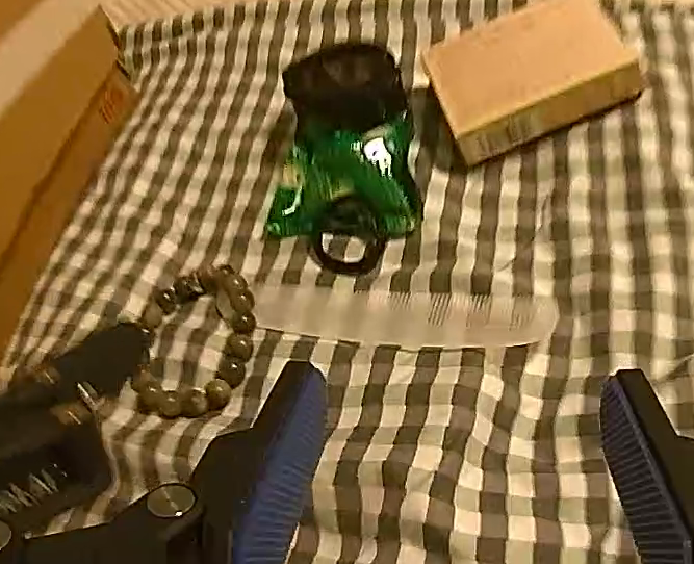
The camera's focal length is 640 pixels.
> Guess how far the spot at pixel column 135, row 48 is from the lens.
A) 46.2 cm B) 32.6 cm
A
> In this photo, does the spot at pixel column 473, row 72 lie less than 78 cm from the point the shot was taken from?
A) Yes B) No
A
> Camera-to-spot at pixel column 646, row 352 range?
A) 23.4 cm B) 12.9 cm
A
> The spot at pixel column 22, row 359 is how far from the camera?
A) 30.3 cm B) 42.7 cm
A
